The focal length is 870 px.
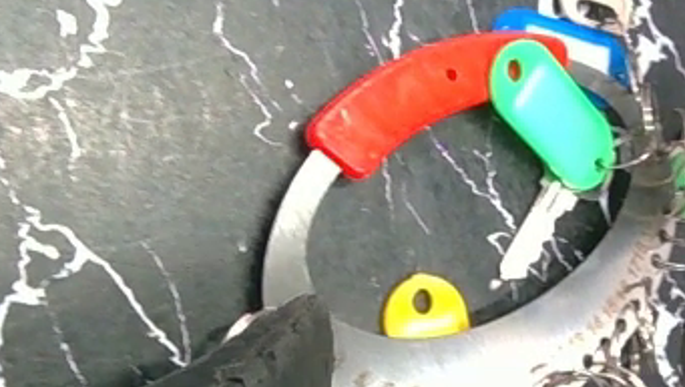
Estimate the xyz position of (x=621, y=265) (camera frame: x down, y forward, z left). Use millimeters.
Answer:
(20, 232, -77)

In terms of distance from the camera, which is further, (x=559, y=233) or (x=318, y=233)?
(x=559, y=233)

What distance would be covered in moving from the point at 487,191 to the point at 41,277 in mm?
106

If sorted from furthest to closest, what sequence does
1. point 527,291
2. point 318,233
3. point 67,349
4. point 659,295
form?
point 659,295 > point 527,291 > point 318,233 > point 67,349

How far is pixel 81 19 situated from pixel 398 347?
9.4cm

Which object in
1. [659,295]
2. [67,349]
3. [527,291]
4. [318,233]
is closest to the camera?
[67,349]

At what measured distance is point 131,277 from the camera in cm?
17.7

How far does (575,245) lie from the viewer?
23.4 centimetres

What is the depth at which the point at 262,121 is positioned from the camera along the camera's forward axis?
0.19 metres

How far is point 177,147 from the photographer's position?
18.4cm

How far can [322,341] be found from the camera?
0.15 m

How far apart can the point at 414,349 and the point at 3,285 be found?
84 mm

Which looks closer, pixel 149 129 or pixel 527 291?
pixel 149 129

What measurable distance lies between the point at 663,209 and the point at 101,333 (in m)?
0.15

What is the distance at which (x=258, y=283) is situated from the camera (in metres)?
0.19

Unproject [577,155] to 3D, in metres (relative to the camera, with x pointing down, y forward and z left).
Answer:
(-0.010, 0.226, -0.063)

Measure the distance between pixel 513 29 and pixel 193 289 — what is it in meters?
0.11

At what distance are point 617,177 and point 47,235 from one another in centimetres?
15.1

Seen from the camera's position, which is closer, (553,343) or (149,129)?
(149,129)

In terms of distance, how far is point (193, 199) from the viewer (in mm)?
185

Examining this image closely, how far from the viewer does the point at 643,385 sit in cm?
23.5

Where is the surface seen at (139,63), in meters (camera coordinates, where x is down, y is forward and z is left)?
(-0.026, 0.183, 0.039)

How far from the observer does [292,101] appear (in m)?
0.20
